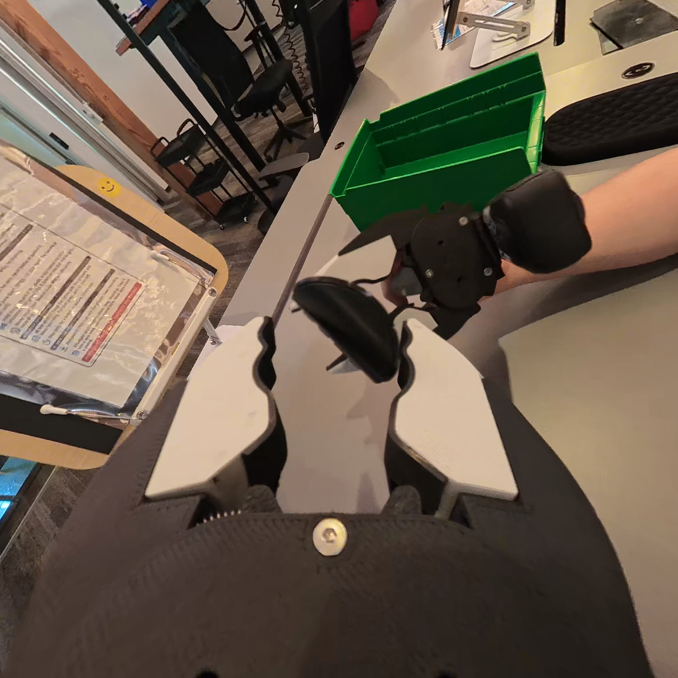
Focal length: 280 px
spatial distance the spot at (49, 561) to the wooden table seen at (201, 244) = 467 mm
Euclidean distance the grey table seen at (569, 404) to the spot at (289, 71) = 3042 mm
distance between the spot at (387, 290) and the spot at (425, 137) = 468 mm
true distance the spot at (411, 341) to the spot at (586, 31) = 916 mm
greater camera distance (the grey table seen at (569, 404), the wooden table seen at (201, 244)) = the wooden table
